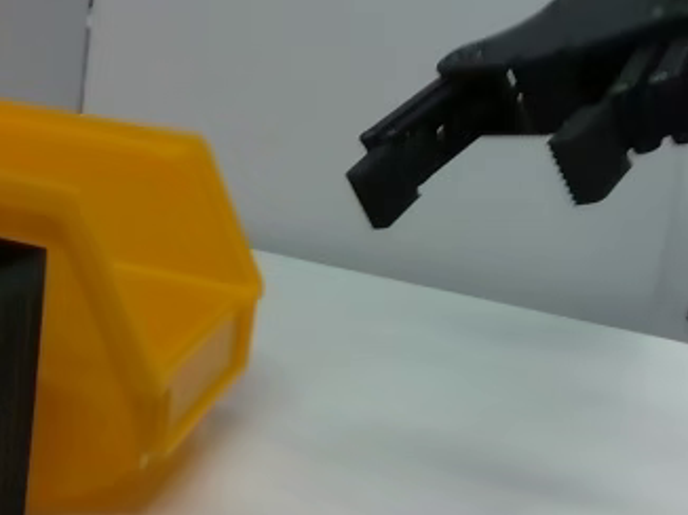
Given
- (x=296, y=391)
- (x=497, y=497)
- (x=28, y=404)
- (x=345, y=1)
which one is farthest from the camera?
(x=345, y=1)

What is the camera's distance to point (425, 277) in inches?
34.28

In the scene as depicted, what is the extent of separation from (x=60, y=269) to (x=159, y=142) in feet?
0.42

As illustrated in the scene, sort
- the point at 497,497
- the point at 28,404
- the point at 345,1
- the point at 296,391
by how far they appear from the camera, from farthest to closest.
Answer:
1. the point at 345,1
2. the point at 296,391
3. the point at 497,497
4. the point at 28,404

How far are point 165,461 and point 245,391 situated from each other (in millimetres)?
93

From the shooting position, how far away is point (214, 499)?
0.48 metres

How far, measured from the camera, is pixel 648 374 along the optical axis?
0.72 metres

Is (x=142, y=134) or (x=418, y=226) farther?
(x=418, y=226)

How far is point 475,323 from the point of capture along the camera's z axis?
2.507 ft

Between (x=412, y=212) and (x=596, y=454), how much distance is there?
0.30m

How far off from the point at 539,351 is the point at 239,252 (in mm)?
249

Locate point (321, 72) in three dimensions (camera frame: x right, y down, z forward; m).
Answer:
(-0.015, -0.123, 0.854)

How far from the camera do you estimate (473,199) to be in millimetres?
852

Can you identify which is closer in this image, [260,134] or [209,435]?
[209,435]

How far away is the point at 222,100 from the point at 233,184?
59 mm

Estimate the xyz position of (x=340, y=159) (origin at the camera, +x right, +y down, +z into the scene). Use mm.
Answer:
(-2, -66, 864)

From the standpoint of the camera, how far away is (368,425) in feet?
1.90

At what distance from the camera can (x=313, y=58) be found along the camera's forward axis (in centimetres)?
85.3

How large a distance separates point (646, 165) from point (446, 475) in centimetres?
35.5

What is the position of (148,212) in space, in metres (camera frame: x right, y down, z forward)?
(-0.083, -0.019, 0.540)

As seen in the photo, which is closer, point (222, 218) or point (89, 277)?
point (89, 277)

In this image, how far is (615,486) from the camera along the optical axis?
0.56 m

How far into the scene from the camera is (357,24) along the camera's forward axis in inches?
33.14
